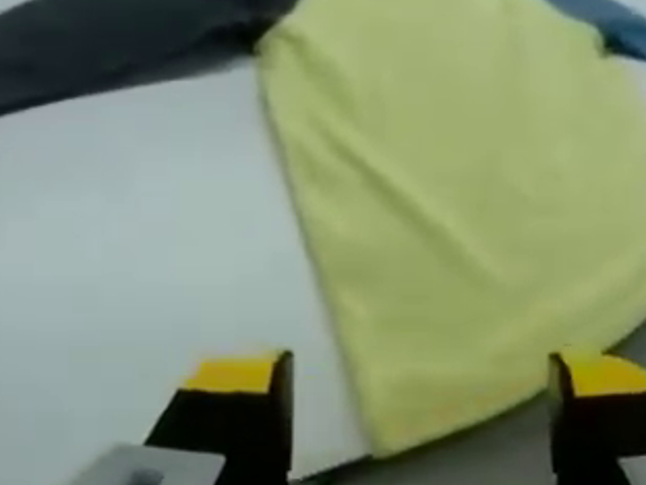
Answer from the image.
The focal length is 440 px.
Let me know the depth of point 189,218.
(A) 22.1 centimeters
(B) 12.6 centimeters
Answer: A
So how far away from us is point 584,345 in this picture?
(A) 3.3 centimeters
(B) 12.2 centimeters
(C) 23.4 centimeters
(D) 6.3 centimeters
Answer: C
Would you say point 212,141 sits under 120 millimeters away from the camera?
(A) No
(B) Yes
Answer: A
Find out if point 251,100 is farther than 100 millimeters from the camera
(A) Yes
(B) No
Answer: A
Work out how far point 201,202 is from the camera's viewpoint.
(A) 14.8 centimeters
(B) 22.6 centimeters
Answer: B
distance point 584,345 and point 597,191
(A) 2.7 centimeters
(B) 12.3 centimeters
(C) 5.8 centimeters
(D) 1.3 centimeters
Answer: B
